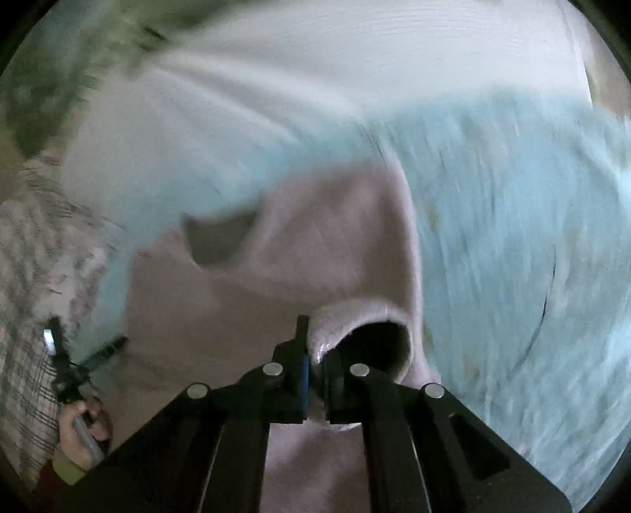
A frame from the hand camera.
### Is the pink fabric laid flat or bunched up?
It is partly spread out, with one part folded up and held in the gripper.

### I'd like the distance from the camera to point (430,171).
0.236m

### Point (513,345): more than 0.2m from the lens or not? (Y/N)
N

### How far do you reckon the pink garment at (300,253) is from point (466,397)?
0.200m

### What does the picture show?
A black gripper pinches a fold of pinkish fabric lying on a light blue cloth, with white fabric behind it and a hand holding a dark device at the lower left.

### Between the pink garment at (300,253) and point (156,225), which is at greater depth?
point (156,225)

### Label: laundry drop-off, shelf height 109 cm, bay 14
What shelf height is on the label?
109 cm

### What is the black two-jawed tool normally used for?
Gripping and picking things up

